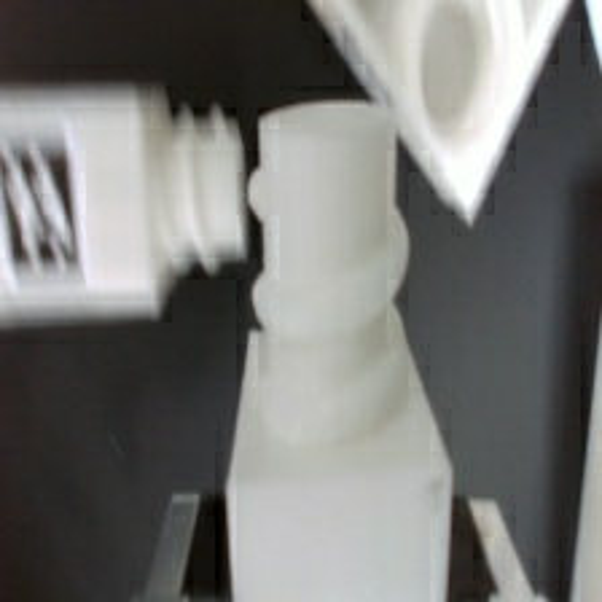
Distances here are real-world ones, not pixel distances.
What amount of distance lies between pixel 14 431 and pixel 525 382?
193mm

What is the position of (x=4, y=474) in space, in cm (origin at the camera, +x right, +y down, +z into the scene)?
(-11.5, 3.8, 16.2)

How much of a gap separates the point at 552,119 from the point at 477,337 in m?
0.05

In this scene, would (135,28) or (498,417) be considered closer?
(135,28)

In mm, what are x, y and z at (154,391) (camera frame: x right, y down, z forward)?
(-56, 20, 158)

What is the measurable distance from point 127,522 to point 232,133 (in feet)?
0.31

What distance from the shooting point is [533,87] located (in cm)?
14.6

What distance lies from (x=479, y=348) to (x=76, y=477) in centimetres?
15.5

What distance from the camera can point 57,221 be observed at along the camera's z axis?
148 mm

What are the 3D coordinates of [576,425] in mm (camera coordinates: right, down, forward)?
(106, 28, 166)

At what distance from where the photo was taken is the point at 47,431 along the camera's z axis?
0.523 ft

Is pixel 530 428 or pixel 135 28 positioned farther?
pixel 530 428

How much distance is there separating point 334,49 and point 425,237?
4.9 centimetres

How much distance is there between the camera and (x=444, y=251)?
154 mm

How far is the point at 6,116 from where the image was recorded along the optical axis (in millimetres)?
142

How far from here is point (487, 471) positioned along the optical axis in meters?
0.17

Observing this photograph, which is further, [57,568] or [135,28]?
[57,568]

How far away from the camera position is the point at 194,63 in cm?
14.1

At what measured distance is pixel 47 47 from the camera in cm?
13.9

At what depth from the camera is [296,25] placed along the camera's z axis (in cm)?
14.0
